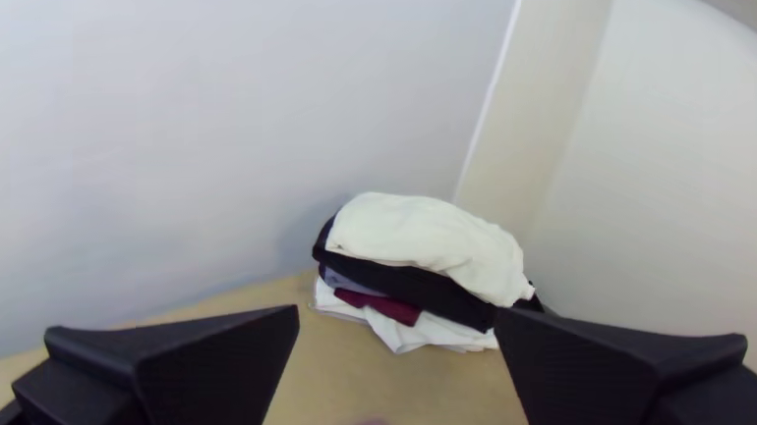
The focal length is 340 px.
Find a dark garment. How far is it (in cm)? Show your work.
Location: (397, 310)
Endpoints: (334, 290), (417, 318)
Apparent span = sqrt((417 - 334)^2 + (318 - 290)^2) = 88 px
Actual span: about 13.9 cm
Distance from the camera = focal length * actual span / apparent span = 340 * 13.9 / 88 = 53.7 cm
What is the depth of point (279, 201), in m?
0.620
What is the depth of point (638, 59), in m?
1.133
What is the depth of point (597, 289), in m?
1.544
